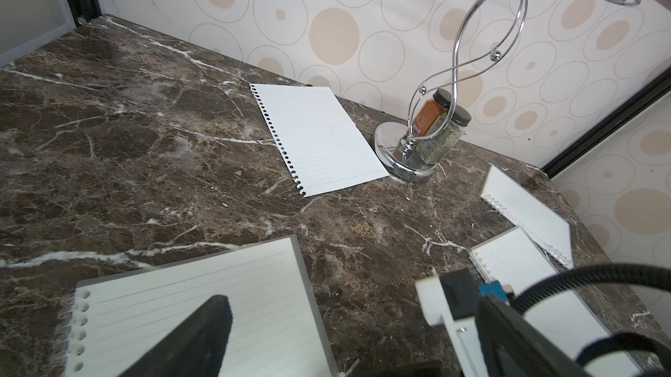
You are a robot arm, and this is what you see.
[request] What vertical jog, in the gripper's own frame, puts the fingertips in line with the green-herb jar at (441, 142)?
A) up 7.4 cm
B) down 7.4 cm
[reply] B
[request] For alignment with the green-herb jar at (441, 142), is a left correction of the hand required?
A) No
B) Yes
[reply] A
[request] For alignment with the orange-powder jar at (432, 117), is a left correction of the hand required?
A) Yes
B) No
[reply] B
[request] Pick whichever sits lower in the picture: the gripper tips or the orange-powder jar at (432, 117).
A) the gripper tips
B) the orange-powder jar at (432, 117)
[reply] A
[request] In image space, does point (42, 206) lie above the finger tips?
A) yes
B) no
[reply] A
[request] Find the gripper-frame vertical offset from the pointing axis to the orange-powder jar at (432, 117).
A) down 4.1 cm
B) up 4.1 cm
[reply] A
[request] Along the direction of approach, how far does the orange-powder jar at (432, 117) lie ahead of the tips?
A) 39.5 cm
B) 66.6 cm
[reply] A
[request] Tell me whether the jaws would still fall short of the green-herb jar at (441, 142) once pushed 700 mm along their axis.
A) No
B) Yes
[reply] A
